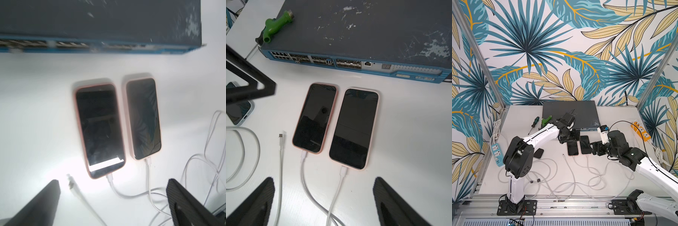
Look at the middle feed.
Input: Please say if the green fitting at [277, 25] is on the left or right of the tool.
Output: left
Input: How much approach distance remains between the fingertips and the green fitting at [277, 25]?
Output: 0.349 meters
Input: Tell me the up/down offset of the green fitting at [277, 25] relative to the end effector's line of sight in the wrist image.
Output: 0.128 meters up
